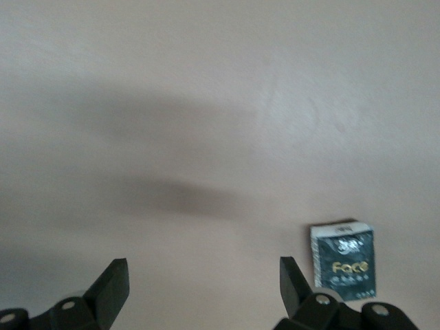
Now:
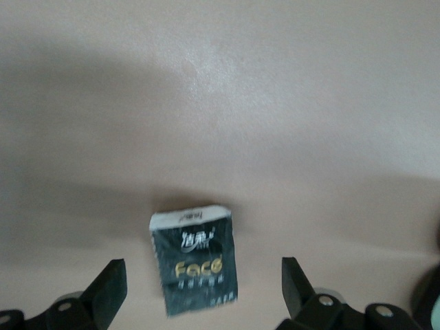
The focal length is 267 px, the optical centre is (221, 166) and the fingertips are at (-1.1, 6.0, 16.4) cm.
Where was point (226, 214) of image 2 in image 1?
[370, 228]
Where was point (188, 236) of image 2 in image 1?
[343, 243]
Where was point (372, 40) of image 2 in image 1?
out of view
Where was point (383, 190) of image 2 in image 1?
out of view
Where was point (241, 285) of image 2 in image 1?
[380, 283]
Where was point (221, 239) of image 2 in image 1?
[367, 246]
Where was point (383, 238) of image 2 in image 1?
out of view
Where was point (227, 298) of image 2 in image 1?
[369, 293]
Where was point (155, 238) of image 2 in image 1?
[318, 243]
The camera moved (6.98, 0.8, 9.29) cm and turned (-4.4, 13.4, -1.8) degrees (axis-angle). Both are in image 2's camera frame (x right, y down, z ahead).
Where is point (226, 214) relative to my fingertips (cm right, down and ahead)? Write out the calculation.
In image 1: (370, 228)
Lens distortion: small
Corrected for the turn = (370, 228) rotated by (4.4, -13.4, 1.8) degrees = (293, 205)
Shift in x = 293 - 226 = 67 px
Pixels from centre = 293 - 221 = 72 px
Depth = (focal length × move right - pixels from centre × move ahead) / shift = (267 × 6.98 - 72 × 9.29) / 67 = (1863.66 - 668.88) / 67 = 1194.78 / 67 = 17.8 cm
Right of the camera = (x - centre x) × depth / focal length = (226 - 221) × 17.8 / 267 = 0.3 cm
Down from the camera = (y - centre y) × depth / focal length = (214 - 166) × 17.8 / 267 = 3.2 cm
From the fingertips = (right, down, depth) - fingertips = (0.3, 3.2, 17.8) - (-1.1, 6.0, 16.4) = (1.4, -2.8, 1.4) cm
Would the fingertips close on that exact spot? no
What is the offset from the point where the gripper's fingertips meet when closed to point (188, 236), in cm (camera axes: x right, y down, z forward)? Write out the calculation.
In image 1: (343, 243)
Lens distortion: small
Corrected for the turn = (343, 243) rotated by (4.4, -13.4, 1.8) degrees = (270, 219)
Shift in x = 270 - 188 = 82 px
Pixels from centre = 270 - 221 = 49 px
Depth = (focal length × move right - pixels from centre × move ahead) / shift = (267 × 6.98 - 49 × 9.29) / 82 = (1863.66 - 455.21) / 82 = 1408.45 / 82 = 17.2 cm
Right of the camera = (x - centre x) × depth / focal length = (188 - 221) × 17.2 / 267 = -2.1 cm
Down from the camera = (y - centre y) × depth / focal length = (236 - 166) × 17.2 / 267 = 4.5 cm
From the fingertips = (right, down, depth) - fingertips = (-2.1, 4.5, 17.2) - (-1.1, 6.0, 16.4) = (-1.0, -1.5, 0.8) cm
Would the fingertips close on that exact spot? maybe
